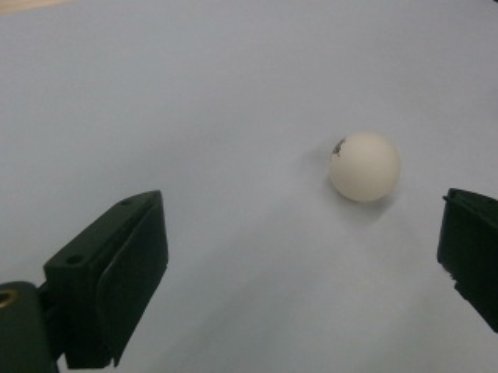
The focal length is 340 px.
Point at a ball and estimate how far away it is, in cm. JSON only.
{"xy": [364, 165], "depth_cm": 17.9}
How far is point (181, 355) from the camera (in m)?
0.144
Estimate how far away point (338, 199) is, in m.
0.204
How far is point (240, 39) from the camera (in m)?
0.288
